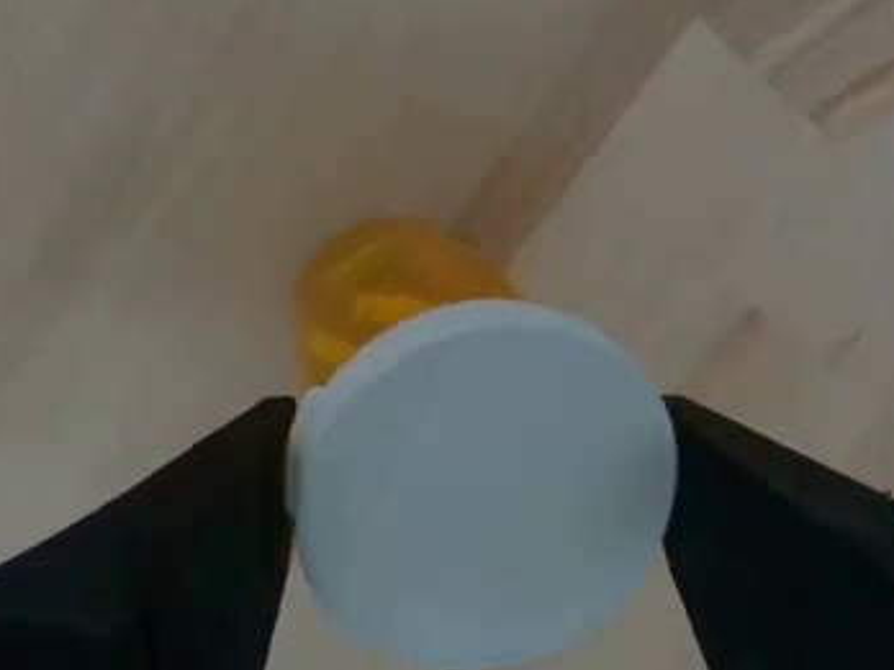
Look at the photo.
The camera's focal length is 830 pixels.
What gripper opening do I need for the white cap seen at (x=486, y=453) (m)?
0.043
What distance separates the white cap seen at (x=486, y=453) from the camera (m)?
0.091
